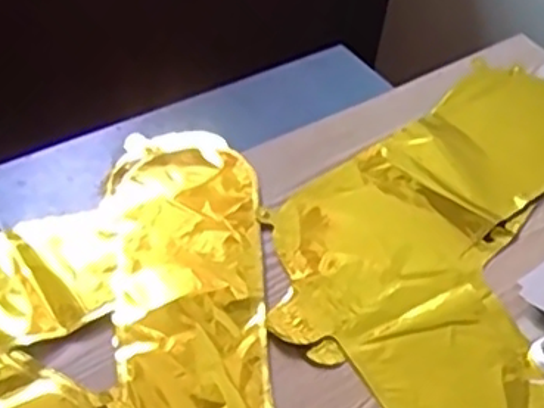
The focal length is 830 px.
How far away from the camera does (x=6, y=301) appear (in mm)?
581

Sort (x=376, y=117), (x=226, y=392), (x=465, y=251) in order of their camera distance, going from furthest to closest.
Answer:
(x=376, y=117) → (x=465, y=251) → (x=226, y=392)

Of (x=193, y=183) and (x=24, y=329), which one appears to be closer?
(x=24, y=329)

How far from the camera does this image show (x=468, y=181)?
0.72 meters

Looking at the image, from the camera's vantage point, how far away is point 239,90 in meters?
0.84

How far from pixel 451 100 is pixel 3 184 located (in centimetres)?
41.3

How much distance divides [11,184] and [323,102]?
0.34m

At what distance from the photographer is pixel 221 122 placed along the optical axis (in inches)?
32.92

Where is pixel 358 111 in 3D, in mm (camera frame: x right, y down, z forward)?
(79, -83, 773)

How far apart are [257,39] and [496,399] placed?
899 mm

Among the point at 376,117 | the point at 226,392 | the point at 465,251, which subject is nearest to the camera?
the point at 226,392

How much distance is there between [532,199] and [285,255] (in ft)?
0.75

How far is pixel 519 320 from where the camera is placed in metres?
0.61

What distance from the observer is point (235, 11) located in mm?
1293

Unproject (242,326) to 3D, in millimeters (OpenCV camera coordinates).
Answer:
(-21, 87, 578)

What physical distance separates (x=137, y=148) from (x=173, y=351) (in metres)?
0.23

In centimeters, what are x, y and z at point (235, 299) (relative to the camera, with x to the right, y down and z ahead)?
(-2.7, 7.0, 59.5)

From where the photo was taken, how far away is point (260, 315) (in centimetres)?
58.8

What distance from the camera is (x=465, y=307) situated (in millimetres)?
620

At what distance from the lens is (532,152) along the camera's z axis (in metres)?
0.75

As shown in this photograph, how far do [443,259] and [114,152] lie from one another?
0.988 ft

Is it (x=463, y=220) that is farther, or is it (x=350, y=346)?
(x=463, y=220)

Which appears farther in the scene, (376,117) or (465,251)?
(376,117)
